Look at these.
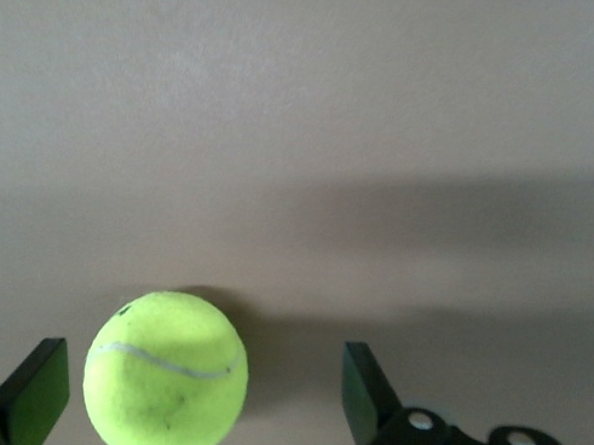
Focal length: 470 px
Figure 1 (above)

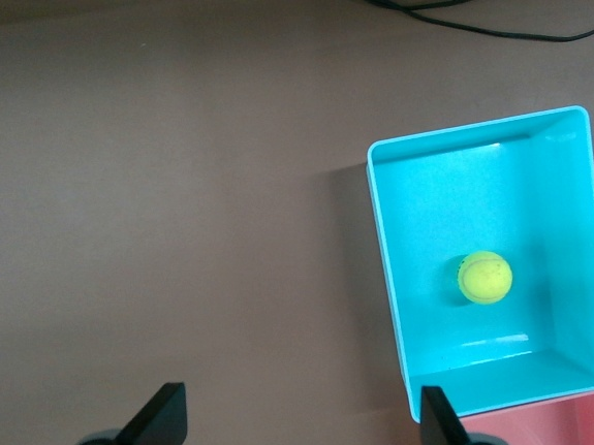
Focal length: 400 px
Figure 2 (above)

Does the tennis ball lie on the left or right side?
Right

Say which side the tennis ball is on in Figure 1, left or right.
Left

